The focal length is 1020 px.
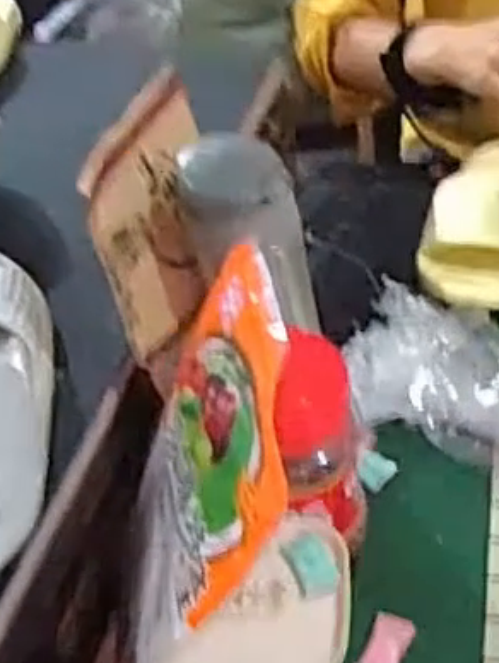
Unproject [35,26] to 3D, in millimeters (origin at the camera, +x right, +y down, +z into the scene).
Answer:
(-247, -351, 1277)

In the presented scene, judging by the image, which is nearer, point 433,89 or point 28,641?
point 28,641

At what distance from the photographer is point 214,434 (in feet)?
1.70

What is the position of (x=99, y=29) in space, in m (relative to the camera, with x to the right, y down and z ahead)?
(-0.191, -0.386, 1.411)

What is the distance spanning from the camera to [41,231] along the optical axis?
82.9 centimetres

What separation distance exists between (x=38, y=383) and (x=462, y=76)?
0.47 metres

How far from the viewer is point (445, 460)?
2.266 ft

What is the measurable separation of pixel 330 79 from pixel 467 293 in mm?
306

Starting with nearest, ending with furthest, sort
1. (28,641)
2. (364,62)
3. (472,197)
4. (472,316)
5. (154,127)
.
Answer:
(28,641)
(154,127)
(472,316)
(472,197)
(364,62)

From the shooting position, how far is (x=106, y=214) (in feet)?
1.94

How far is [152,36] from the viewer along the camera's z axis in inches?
55.06

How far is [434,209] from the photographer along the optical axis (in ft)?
2.86

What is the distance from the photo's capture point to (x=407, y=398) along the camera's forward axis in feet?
2.31

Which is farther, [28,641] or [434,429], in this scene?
[434,429]

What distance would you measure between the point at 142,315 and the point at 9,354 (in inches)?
3.17

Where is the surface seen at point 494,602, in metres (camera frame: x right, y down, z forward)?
(0.148, 0.163, 0.592)

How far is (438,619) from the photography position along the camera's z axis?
0.58m

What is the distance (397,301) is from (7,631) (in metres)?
0.38

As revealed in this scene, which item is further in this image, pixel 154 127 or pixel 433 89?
pixel 433 89

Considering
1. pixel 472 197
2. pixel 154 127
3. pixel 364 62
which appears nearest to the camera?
pixel 154 127

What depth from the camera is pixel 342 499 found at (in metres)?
0.59

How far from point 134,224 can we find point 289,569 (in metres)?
0.22

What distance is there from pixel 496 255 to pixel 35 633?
0.48 metres
